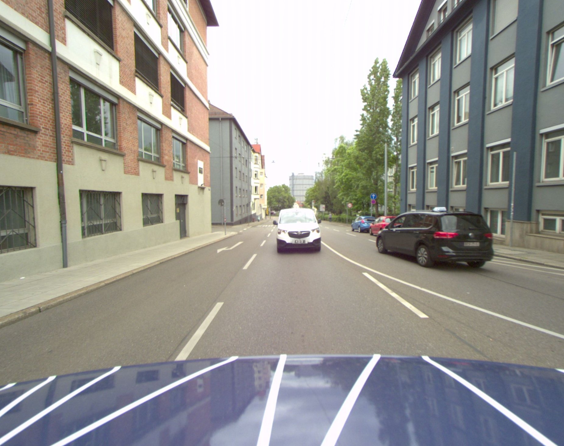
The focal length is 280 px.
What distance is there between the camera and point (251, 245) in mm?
15355

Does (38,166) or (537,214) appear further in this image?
(537,214)

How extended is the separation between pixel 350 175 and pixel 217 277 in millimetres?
37094

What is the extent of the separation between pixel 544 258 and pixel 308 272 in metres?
8.99

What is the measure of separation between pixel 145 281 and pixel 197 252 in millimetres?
5793

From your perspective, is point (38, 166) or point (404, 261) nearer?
point (38, 166)

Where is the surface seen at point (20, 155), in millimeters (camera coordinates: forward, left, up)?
(6868, 6474, 1684)

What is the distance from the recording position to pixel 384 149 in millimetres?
33361

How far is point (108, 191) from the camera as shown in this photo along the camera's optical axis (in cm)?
1023

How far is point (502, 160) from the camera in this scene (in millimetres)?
13340

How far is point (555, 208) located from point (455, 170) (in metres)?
7.02

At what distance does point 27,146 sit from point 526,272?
14185 mm

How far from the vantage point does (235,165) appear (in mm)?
36434

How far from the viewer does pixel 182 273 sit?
8508mm

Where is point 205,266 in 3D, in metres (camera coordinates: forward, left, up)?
(9.36, 2.55, -1.46)

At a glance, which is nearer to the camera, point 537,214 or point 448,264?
point 448,264

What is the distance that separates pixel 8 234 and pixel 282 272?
678 centimetres

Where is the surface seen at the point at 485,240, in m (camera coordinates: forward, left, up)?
(6.47, -4.79, -0.40)

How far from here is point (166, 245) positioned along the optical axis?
49.6ft

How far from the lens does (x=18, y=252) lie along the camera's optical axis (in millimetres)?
7059

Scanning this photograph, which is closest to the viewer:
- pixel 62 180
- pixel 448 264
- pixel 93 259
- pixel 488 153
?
pixel 448 264

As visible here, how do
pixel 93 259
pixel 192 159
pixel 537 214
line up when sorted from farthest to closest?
pixel 192 159, pixel 537 214, pixel 93 259

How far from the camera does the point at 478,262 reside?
21.4 feet
